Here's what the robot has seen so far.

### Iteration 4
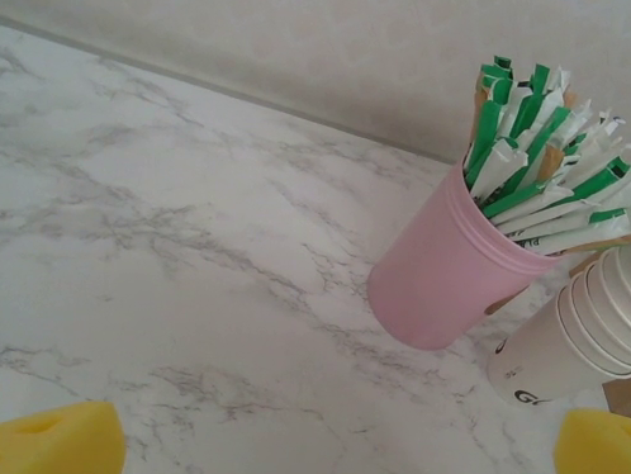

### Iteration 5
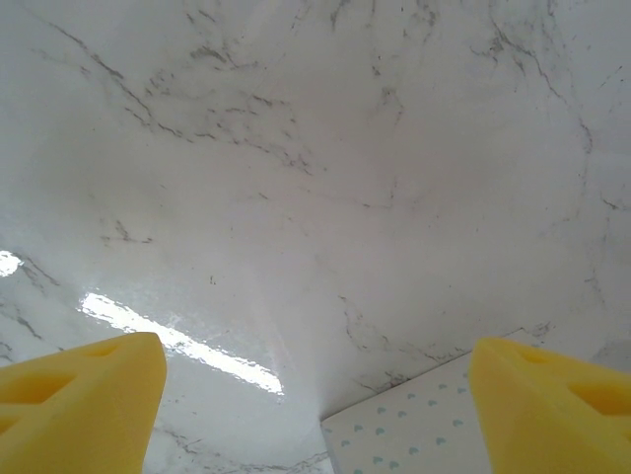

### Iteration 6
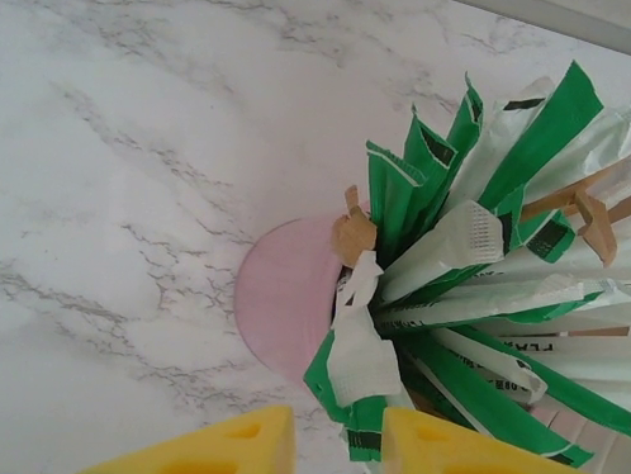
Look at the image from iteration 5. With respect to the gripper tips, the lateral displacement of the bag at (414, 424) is 4.0 cm to the right.
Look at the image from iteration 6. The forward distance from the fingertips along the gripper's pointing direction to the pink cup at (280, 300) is 12.1 cm.
